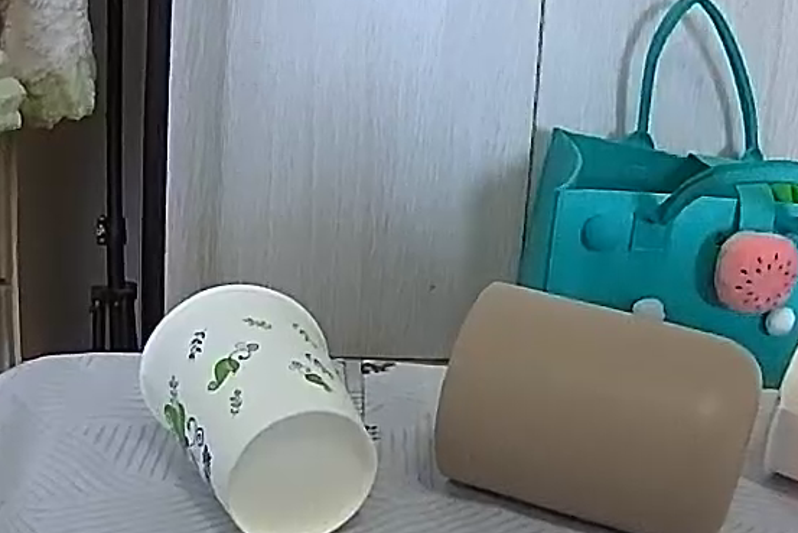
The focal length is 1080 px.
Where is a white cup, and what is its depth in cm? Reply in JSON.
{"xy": [241, 377], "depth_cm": 35.2}
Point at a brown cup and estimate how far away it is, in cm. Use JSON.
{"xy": [602, 416], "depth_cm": 35.1}
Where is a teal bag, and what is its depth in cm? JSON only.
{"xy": [738, 247], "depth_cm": 81.3}
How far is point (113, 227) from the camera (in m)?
1.26
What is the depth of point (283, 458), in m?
0.34
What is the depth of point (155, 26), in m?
0.89
